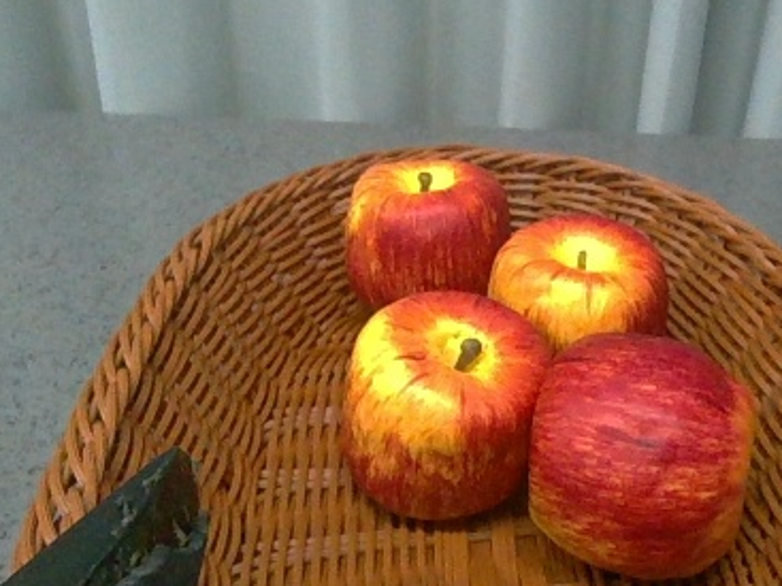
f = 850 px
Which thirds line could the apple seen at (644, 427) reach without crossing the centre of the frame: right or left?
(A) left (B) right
B
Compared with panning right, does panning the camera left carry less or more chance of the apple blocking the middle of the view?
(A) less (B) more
A
